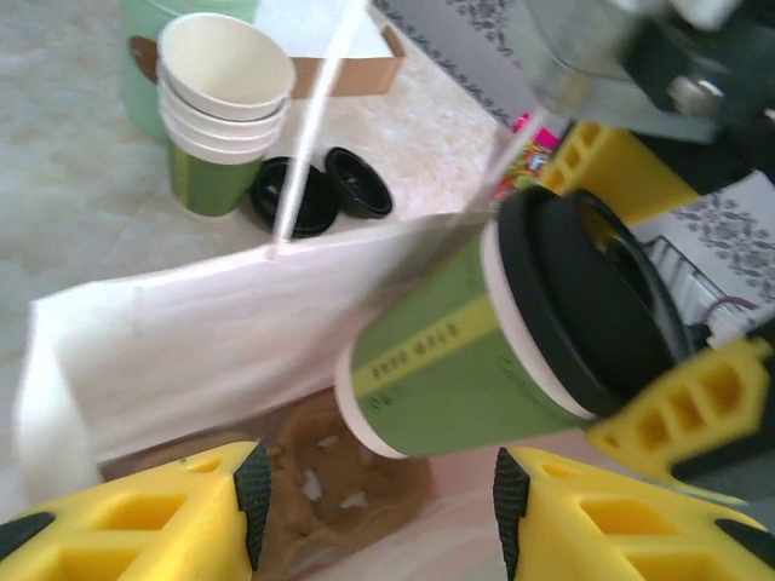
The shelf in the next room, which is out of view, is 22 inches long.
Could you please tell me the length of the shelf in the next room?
The shelf in the next room is 22 inches long.

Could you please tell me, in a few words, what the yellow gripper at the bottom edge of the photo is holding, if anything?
Nothing; its fingers are open.

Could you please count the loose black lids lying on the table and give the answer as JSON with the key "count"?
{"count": 2}

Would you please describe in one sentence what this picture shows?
A green paper cup with a black lid is tilted over a white paper bag containing a brown pulp cup carrier, with yellow gripper fingers in view and more cups and black lids on the table behind.

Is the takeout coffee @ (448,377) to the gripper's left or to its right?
right

